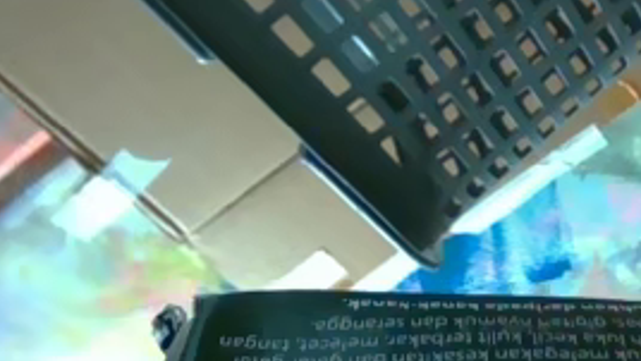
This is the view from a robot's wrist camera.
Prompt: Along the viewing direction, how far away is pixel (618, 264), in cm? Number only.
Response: 103

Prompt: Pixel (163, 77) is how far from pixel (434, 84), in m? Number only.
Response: 0.45

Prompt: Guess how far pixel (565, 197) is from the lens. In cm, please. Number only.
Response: 99

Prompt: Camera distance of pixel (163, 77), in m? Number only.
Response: 0.90

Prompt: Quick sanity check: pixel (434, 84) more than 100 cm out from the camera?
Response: No

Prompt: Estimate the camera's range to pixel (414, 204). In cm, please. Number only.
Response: 56

